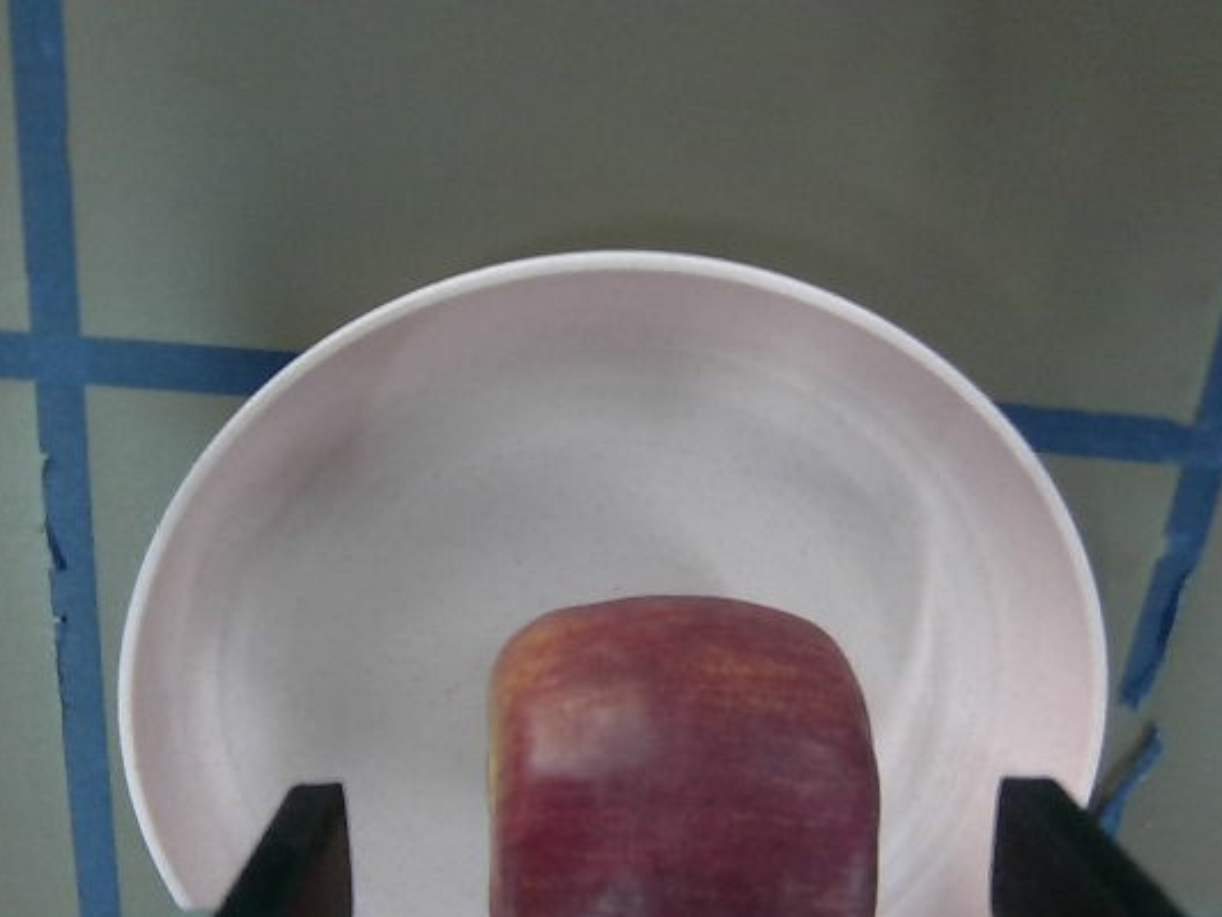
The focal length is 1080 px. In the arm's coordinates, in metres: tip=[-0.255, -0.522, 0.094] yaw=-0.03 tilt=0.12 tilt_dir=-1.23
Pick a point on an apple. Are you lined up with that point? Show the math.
Apple: at (687, 771)
Spot straight below the gripper: (665, 790)
Gap right in the image ≈ 0.004 m
Gap up in the image ≈ 0.002 m
Image right, in the arm's axes = (cos(yaw), sin(yaw)) = (cos(-0.03), sin(-0.03)) = (1.000, -0.030)
Image up, in the arm's axes = (-sin(yaw), cos(yaw)) = (0.030, 1.000)
Move = gap right · image right + gap up · image up = 0.004 · (1.000, -0.030) + 0.002 · (0.030, 1.000) = (0.004, 0.002) m
Goal = tip + move = (-0.255, -0.522) + (0.004, 0.002) = (-0.251, -0.520) m
Length of the move = √(0.004² + 0.002²) = 0.004 m
Lined up (within 0.02 m)? 0.004 < 0.02, so yes
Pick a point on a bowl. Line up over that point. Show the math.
Bowl: at (538, 435)
Spot straight below the gripper: (665, 790)
Gap right in the image ≈ -0.019 m
Gap up in the image ≈ 0.041 m
Image right, in the arm's axes = (cos(yaw), sin(yaw)) = (cos(-0.03), sin(-0.03)) = (1.000, -0.030)
Image up, in the arm's axes = (-sin(yaw), cos(yaw)) = (0.030, 1.000)
Move = gap right · image right + gap up · image up = -0.019 · (1.000, -0.030) + 0.041 · (0.030, 1.000) = (-0.018, 0.042) m
Goal = tip + move = (-0.255, -0.522) + (-0.018, 0.042) = (-0.273, -0.480) m
Length of the move = √((-0.018)² + 0.042²) = 0.046 m
Already lined up (within 0.02 m)? 0.046 ≥ 0.02, so no
